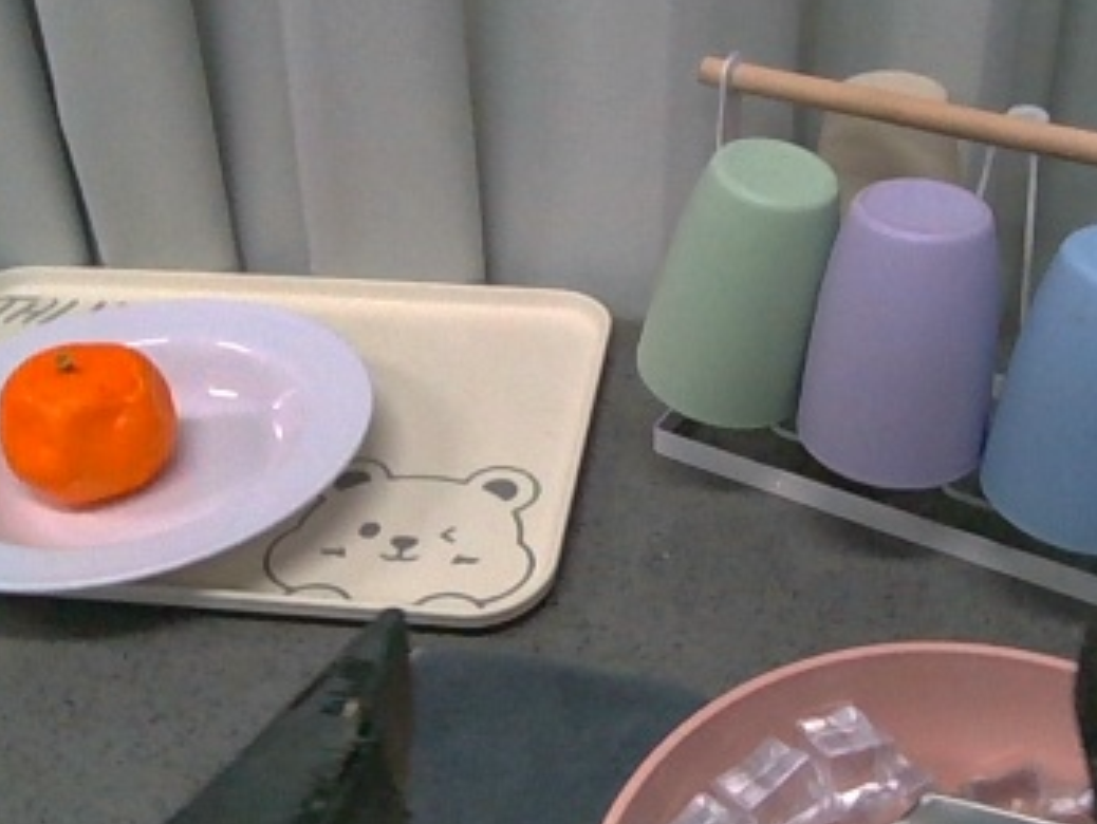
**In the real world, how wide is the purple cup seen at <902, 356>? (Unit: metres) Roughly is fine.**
0.07 meters

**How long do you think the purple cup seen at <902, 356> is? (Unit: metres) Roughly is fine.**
0.12 meters

